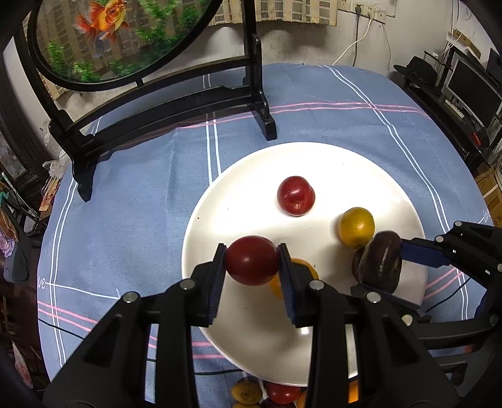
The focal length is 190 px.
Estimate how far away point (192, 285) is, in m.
0.076
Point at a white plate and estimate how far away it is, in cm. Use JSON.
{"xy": [251, 330], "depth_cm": 14.5}
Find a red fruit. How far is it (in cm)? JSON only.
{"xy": [251, 258], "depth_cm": 10.2}
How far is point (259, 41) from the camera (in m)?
0.197
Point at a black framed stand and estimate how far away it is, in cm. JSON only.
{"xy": [161, 114], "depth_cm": 26.7}
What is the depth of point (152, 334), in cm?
14.2
